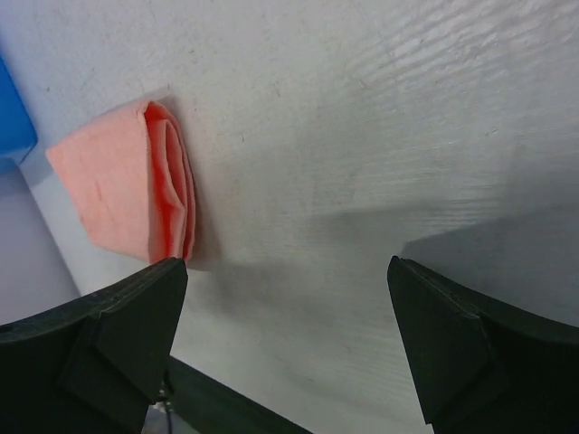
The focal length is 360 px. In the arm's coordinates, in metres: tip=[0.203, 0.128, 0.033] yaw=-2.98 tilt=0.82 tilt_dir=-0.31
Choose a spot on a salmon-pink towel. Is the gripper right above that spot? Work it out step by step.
Salmon-pink towel: at (123, 169)
Going straight down, the gripper lands at: (332, 227)
Error right in the picture ≈ -0.183 m
Error up in the picture ≈ -0.017 m, after correcting for the viewing angle (in raw pixels, the point is above the landing spot)
Picture right, in the arm's axes = (cos(yaw), sin(yaw)) = (cos(-2.98), sin(-2.98)) = (-0.987, -0.161)
Picture up, in the arm's axes = (-sin(yaw), cos(yaw)) = (0.161, -0.987)
Move = error right × picture right + error up × picture up = -0.183 × (-0.987, -0.161) + (-0.017) × (0.161, -0.987) = (0.178, 0.046) m
Goal = tip + move = (0.203, 0.128) + (0.178, 0.046) = (0.381, 0.174) m
Distance to move = √(0.178² + 0.046²) = 0.184 m
Lined up (within 0.02 m)? 0.184 ≥ 0.02, so no
